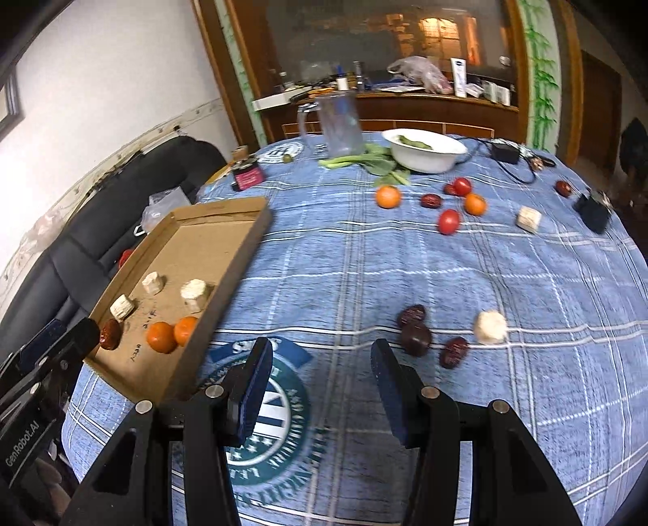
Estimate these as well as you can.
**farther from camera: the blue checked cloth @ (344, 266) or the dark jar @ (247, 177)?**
The dark jar

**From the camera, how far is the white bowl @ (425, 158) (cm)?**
Around 33.4 cm

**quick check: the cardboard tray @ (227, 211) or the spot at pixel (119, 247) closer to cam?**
The cardboard tray @ (227, 211)

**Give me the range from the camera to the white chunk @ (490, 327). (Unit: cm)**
Around 16.4 cm

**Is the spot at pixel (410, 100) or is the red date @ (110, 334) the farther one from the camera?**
The spot at pixel (410, 100)

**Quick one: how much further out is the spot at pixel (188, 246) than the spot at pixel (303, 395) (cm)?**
Around 17.2 cm

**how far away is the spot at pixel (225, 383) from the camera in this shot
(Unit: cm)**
Around 7.8 cm

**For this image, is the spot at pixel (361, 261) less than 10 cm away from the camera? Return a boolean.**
False

